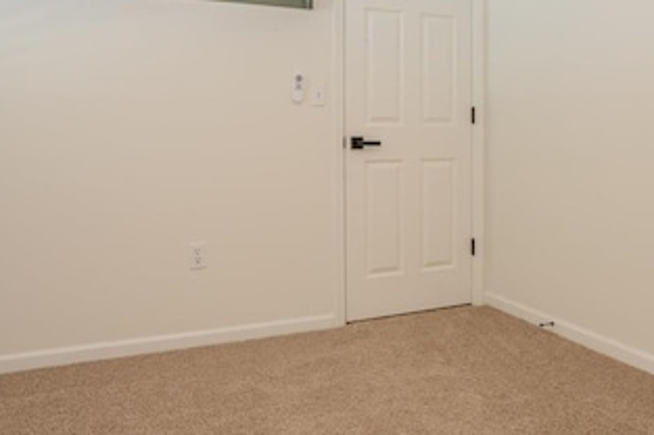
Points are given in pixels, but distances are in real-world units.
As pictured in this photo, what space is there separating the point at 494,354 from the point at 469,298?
0.85m

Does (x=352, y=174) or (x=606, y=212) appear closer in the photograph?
(x=606, y=212)

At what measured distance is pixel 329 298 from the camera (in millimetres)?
3383

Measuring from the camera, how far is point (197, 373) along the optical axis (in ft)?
9.34

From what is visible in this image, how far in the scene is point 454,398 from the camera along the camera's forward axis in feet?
7.87

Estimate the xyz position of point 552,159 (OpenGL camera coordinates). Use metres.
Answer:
(1.23, 0.31, -3.01)

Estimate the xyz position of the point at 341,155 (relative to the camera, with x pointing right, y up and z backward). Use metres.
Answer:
(0.10, 0.35, -3.31)

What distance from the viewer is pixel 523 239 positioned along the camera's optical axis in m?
3.30

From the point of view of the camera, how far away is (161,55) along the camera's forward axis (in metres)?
3.00

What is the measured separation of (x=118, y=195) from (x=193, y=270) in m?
0.52

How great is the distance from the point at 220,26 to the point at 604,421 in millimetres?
2518

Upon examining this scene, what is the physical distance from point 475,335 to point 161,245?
1.67 m

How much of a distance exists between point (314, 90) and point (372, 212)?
77 cm

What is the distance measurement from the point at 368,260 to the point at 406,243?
0.83ft

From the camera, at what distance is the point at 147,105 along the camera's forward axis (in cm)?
301

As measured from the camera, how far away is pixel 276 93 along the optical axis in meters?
3.18

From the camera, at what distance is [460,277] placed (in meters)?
3.63

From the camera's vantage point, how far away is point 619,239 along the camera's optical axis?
2605mm

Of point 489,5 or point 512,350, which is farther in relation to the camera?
point 489,5

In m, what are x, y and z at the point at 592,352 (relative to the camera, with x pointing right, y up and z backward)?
(1.30, -0.66, -2.77)
